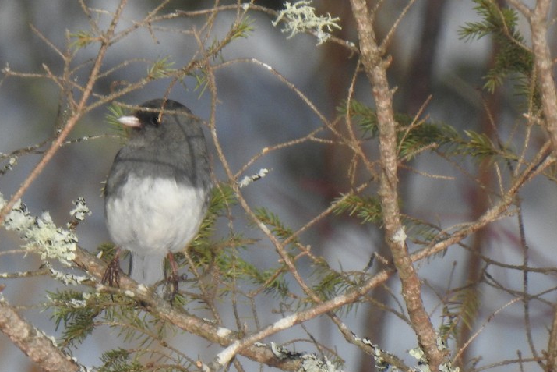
The dark-eyed junco at x=156, y=190 lies at roughly 936 millimetres from the camera.
The depth of the spot at pixel x=163, y=152 is 976 millimetres.
The depth of the spot at pixel x=26, y=228 is 780 millimetres.
